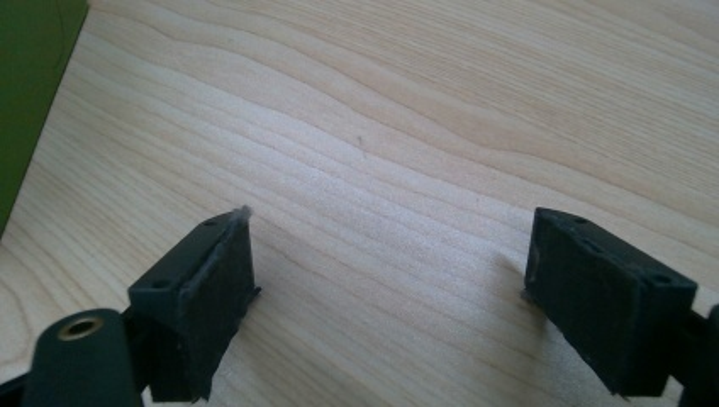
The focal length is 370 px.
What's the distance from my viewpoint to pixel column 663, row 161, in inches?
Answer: ~5.8 in
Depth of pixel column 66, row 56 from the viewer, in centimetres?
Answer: ~19.1 cm
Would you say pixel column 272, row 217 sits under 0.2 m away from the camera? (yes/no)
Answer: yes
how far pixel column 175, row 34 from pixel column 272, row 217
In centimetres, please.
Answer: ~11.7 cm
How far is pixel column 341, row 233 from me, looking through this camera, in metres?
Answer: ~0.150 m
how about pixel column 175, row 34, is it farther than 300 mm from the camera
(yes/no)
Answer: no
